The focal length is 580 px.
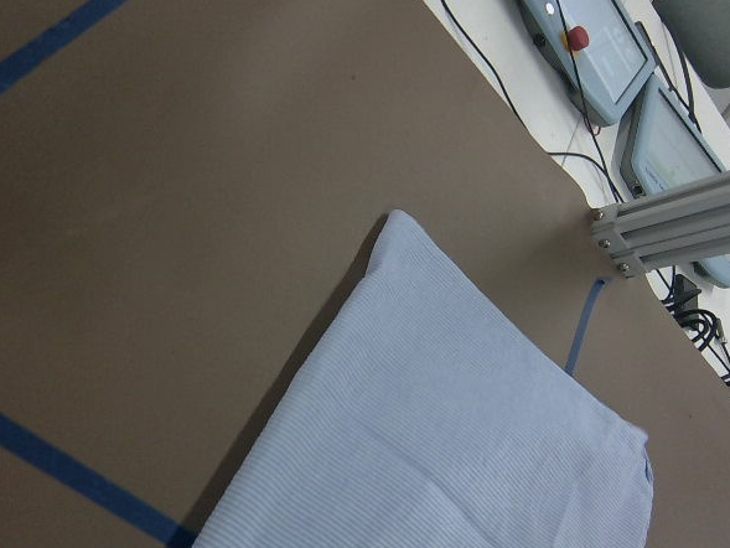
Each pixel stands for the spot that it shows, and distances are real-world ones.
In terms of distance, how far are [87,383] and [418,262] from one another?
0.210 metres

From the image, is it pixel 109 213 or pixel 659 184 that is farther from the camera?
pixel 659 184

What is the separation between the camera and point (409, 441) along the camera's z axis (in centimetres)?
34.6

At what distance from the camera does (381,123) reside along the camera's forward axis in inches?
15.47

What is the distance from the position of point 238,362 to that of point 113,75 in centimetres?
15.6

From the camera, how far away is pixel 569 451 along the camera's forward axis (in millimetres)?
427

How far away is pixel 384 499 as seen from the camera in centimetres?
32.4

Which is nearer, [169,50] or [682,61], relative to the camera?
[169,50]

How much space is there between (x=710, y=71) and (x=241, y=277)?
6.769 feet

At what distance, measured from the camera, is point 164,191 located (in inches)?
11.31

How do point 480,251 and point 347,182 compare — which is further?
point 480,251

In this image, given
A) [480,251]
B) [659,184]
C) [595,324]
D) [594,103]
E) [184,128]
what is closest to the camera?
[184,128]

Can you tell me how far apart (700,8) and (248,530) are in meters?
2.037

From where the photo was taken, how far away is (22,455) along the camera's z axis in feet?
0.745

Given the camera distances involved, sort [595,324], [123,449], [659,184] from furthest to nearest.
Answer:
[659,184] → [595,324] → [123,449]

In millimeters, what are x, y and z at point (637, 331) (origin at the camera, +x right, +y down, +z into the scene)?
(255, 54, 540)

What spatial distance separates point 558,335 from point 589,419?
0.223ft

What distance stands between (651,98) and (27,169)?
0.862 meters

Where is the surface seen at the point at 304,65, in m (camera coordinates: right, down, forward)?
(-0.038, -0.131, 0.362)

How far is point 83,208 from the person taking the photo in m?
0.262

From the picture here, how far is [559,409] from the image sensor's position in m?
0.429

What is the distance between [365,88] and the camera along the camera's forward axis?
0.390 m

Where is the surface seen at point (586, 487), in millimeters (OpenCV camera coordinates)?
(168, 162, 438)
